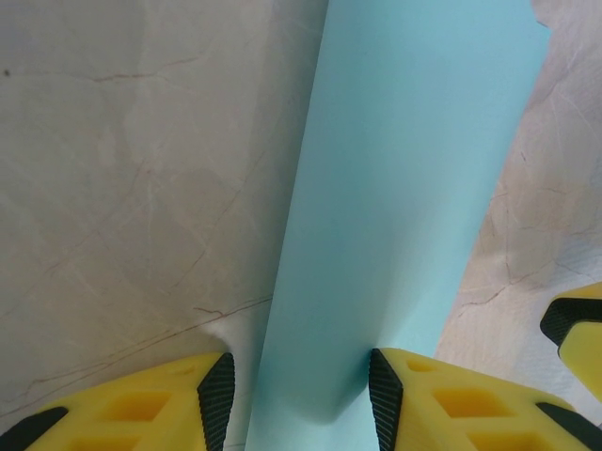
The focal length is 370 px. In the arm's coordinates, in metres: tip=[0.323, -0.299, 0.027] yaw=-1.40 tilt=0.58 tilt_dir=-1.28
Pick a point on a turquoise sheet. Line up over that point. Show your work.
Turquoise sheet: pixel (423, 85)
Where the gripper would land: (294, 361)
Gap right in the image ≈ 0.037 m
Gap up in the image ≈ 0.065 m
Image right, in the arm's axes = (cos(yaw), sin(yaw)) = (cos(-1.40), sin(-1.40)) = (0.170, -0.985)
Image up, in the arm's axes = (-sin(yaw), cos(yaw)) = (0.985, 0.170)
Move = gap right × image right + gap up × image up = 0.037 × (0.170, -0.985) + 0.065 × (0.985, 0.170) = (0.070, -0.025) m
Goal = tip + move = (0.323, -0.299) + (0.070, -0.025) = (0.393, -0.324) m
Length of the move = √(0.070² + (-0.025)²) = 0.074 m
Already lined up (within 0.02 m)? 0.074 ≥ 0.02, so no
